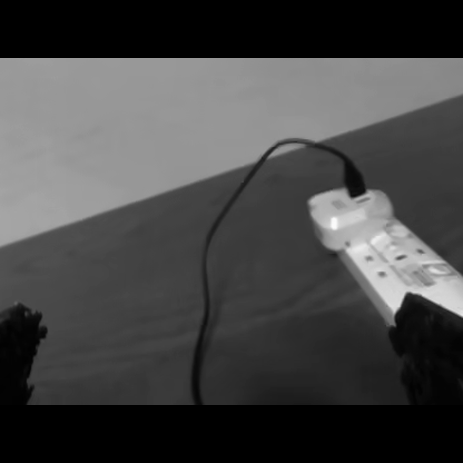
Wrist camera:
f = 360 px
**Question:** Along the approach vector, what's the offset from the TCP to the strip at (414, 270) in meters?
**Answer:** 0.168 m

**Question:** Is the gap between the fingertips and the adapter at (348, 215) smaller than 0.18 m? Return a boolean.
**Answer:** False

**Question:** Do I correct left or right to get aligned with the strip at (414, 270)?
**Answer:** Right

